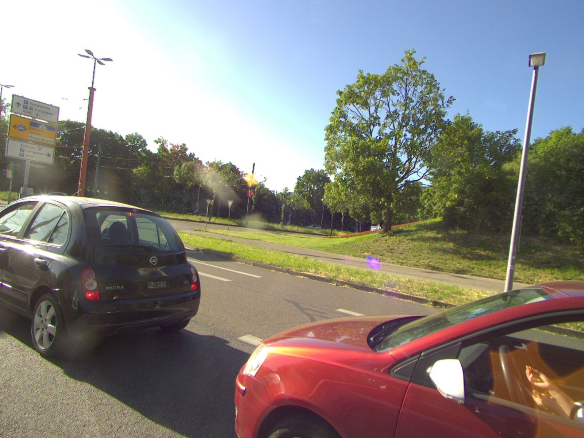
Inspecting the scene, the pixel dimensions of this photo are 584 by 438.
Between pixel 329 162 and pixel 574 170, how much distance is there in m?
13.1

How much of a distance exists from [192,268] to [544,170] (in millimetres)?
22226

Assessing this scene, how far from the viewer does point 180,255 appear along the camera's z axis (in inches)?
171

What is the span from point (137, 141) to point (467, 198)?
230ft

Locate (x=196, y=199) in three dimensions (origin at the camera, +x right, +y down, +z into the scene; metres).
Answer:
(-20.17, -3.98, 76.80)

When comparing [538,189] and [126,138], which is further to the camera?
[126,138]

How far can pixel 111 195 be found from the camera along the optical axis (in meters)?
69.0

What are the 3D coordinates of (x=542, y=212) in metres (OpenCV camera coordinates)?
(12.80, -0.33, 18.26)

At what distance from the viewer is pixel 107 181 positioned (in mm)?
65582

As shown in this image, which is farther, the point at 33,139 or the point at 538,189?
the point at 33,139

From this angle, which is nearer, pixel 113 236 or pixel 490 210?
pixel 113 236

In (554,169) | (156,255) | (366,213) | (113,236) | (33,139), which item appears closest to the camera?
(156,255)

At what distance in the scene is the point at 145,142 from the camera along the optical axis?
75.1 meters

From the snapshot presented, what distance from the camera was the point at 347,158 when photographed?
22.6m

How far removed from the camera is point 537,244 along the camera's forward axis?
57.3 ft

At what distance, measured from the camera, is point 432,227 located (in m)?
23.0

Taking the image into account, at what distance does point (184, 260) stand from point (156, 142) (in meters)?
77.2

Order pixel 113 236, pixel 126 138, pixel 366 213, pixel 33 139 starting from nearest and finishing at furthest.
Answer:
1. pixel 113 236
2. pixel 33 139
3. pixel 366 213
4. pixel 126 138

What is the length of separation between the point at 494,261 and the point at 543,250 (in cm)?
253

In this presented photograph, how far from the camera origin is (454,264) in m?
16.8

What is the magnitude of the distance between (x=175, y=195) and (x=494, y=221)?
65520mm

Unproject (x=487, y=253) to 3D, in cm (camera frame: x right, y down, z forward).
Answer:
(966, 163, 1765)

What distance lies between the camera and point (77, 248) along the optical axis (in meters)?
3.60
